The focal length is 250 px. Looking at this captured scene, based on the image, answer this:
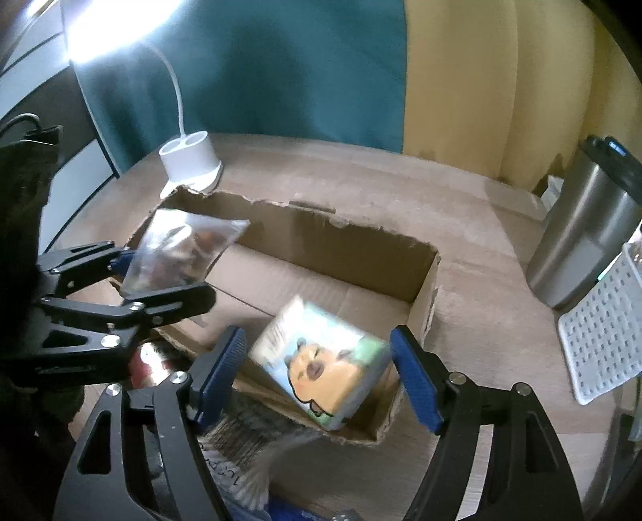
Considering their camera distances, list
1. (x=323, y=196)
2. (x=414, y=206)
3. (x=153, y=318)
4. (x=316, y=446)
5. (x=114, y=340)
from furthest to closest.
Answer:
(x=323, y=196), (x=414, y=206), (x=316, y=446), (x=153, y=318), (x=114, y=340)

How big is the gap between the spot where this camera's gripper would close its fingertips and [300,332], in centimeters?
1.9

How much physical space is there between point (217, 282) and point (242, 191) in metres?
0.156

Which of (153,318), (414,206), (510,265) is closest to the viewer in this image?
(153,318)

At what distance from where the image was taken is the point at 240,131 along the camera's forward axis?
1.519ft

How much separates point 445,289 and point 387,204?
128 mm

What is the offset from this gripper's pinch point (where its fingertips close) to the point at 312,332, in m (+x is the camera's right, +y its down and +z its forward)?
(-0.004, -0.004, -0.017)

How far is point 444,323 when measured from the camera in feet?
0.595

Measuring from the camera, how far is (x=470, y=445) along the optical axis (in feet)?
0.136

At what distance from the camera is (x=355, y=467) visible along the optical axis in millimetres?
122

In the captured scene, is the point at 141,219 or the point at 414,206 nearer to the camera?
the point at 414,206

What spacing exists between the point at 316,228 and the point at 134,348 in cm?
14.3

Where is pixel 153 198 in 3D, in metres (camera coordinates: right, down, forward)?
(-0.289, -0.113, 0.351)

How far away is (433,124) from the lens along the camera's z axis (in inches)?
11.25

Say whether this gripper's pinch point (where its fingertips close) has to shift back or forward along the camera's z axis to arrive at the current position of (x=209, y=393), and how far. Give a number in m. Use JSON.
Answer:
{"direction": "back", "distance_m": 0.058}

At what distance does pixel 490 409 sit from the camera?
0.055 m

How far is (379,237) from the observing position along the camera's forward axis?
0.521 ft

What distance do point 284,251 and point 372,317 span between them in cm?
9.7

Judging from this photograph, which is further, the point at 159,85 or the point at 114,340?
the point at 159,85

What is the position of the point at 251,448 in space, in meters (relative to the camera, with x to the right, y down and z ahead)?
(-0.039, 0.107, 0.108)

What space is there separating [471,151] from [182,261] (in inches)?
15.07

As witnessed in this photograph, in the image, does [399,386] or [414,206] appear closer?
[399,386]

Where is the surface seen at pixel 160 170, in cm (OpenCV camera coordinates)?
(-33.5, -19.6, 41.7)

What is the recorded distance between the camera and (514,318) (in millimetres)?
170

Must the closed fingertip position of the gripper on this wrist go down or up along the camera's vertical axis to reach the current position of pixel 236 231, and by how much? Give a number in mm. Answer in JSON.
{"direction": "up", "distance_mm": 58}

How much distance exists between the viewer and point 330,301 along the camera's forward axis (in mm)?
202

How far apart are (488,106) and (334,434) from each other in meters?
0.373
